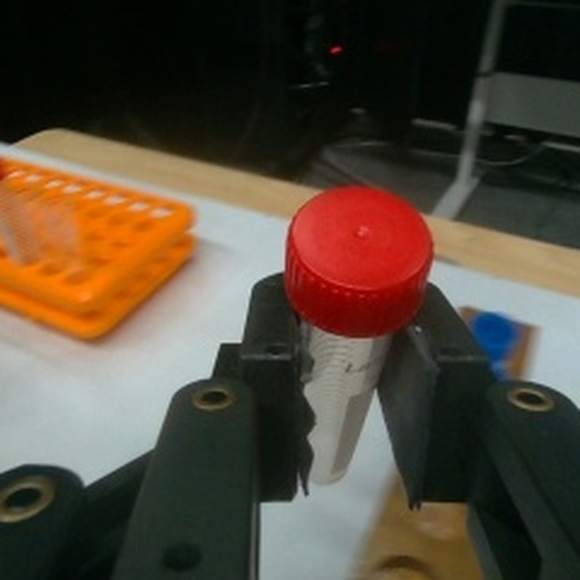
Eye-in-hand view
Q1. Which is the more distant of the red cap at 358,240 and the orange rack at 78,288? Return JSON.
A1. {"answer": "orange rack"}

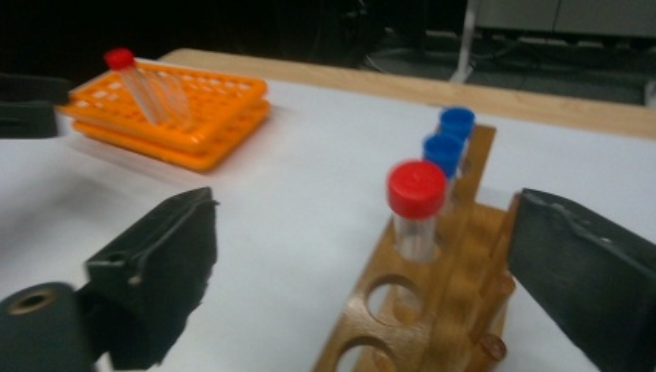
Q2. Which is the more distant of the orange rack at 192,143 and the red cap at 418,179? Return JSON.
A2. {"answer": "orange rack"}

